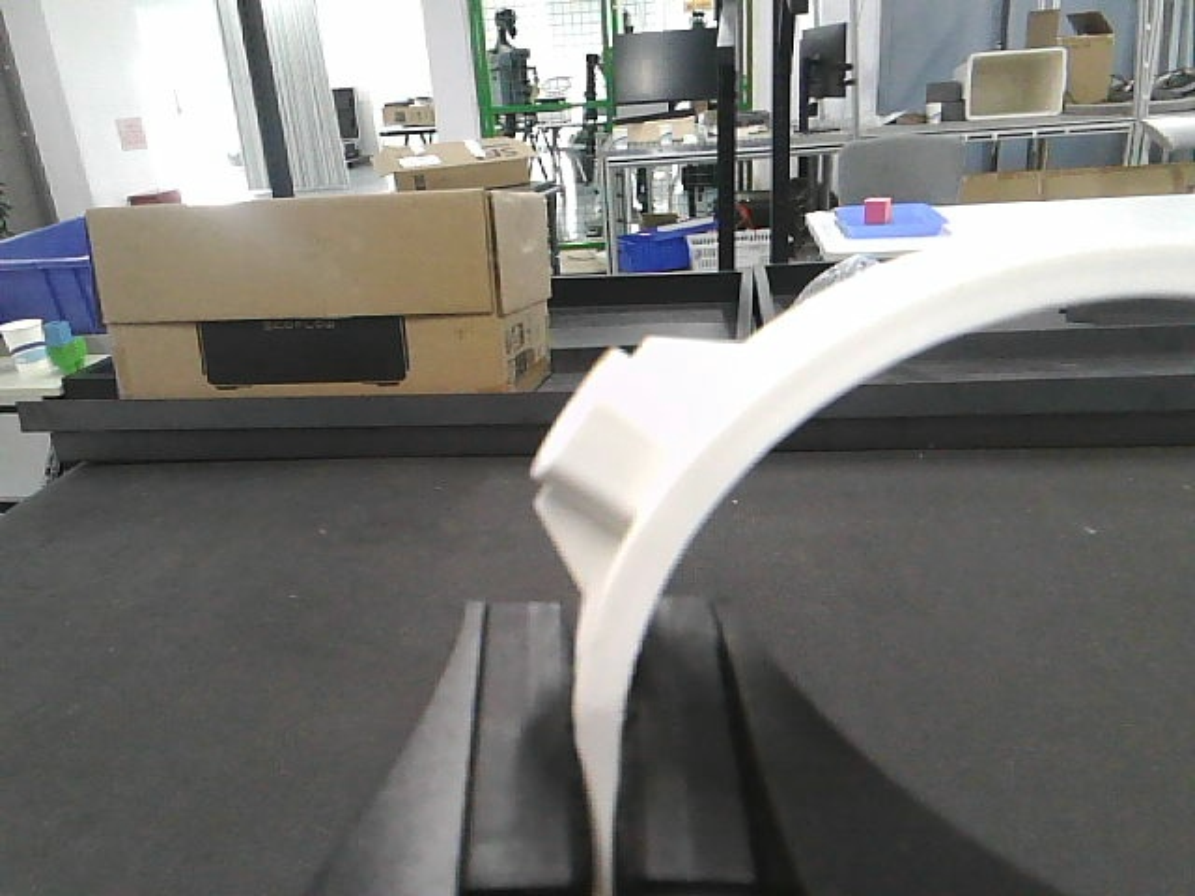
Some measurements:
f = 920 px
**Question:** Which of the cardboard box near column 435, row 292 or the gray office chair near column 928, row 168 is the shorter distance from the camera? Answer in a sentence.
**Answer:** When the cardboard box near column 435, row 292 and the gray office chair near column 928, row 168 are compared by distance to the camera, the closer is the cardboard box.

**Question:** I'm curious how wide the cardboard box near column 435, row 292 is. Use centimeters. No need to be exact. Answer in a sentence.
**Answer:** The cardboard box near column 435, row 292 is approximately 22cm in width.

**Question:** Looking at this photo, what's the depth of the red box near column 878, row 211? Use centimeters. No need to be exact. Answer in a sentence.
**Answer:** The red box near column 878, row 211 lies at roughly 214cm from the camera.

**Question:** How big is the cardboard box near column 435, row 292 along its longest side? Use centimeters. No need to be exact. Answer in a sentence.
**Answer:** Judging from the image, the cardboard box near column 435, row 292 is about 50cm long.

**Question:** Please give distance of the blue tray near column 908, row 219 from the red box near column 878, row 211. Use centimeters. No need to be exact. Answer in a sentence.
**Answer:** The distance separating the blue tray near column 908, row 219 and the red box near column 878, row 211 is roughly 7cm.

